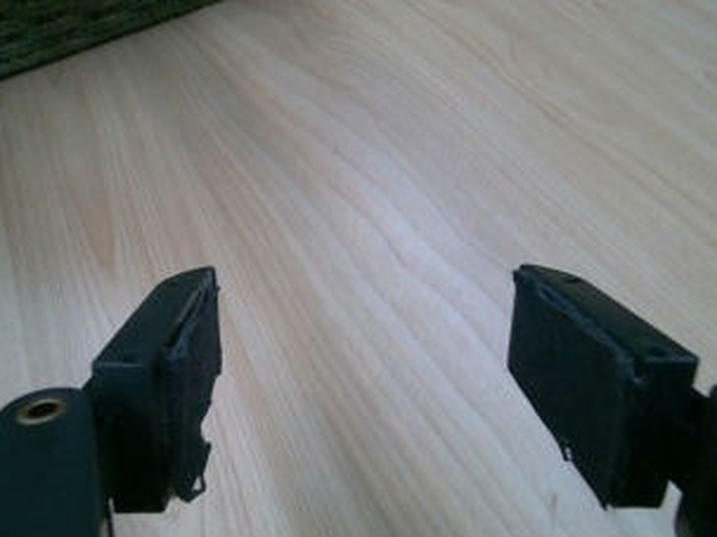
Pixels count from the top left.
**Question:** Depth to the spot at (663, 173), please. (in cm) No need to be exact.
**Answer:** 23

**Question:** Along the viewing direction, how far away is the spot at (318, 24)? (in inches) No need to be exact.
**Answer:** 12

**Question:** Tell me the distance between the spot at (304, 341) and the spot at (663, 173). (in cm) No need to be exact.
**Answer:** 17

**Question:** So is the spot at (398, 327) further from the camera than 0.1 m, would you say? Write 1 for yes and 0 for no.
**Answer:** 1

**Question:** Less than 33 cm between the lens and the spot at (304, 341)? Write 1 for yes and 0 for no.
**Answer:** 1

